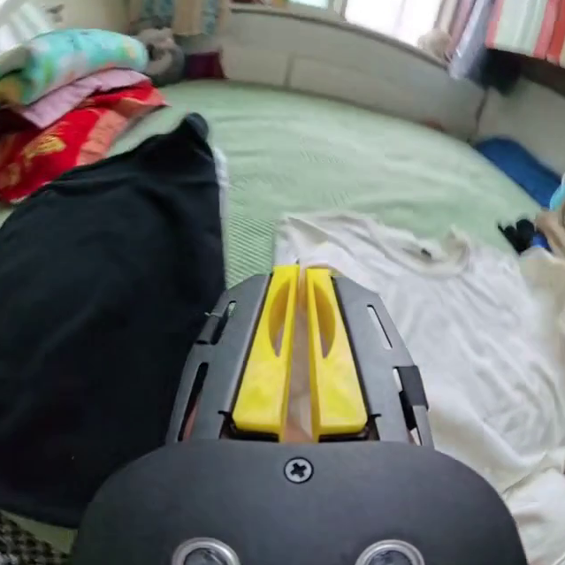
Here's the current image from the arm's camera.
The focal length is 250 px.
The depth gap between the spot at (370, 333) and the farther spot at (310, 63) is 95.2 cm.
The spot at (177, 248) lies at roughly 19.7 cm from the camera.
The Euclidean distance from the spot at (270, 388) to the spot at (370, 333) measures 4.0 cm.
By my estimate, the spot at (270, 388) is 7.0 cm from the camera.
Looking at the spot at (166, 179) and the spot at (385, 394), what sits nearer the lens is the spot at (385, 394).
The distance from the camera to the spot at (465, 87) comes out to 102.3 cm.
